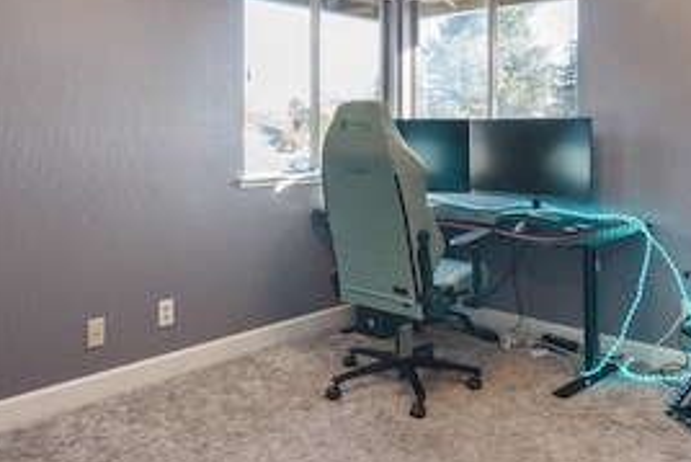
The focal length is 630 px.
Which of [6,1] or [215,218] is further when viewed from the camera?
[215,218]

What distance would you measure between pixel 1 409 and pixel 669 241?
3034mm

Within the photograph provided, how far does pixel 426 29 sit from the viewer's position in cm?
402

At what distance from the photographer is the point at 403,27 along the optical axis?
4.03 m

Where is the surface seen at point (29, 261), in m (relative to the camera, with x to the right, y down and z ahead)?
(-1.28, 0.09, 2.74)

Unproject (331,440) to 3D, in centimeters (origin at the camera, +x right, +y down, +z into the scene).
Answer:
(-4, 76, 257)

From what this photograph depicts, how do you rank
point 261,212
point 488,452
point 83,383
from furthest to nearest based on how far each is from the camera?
point 261,212, point 83,383, point 488,452

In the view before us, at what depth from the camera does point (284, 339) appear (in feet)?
12.0

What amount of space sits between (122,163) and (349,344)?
1518mm

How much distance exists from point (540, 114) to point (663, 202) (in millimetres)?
858

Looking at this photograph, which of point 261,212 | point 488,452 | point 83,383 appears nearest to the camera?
point 488,452

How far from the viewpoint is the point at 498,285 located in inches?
148

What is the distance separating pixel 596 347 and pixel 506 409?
61 centimetres

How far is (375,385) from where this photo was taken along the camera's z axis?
302 centimetres

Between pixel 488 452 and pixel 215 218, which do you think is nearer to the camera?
pixel 488 452

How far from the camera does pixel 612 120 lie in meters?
3.19

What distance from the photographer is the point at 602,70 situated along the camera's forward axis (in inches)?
125

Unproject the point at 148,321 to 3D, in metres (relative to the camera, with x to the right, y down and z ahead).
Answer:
(-0.90, 0.38, 3.11)

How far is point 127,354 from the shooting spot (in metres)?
3.07

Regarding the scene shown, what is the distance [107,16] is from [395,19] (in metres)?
1.96

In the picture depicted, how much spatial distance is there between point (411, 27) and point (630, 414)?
2618 millimetres

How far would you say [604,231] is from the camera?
2893 mm

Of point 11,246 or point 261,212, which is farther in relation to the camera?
point 261,212
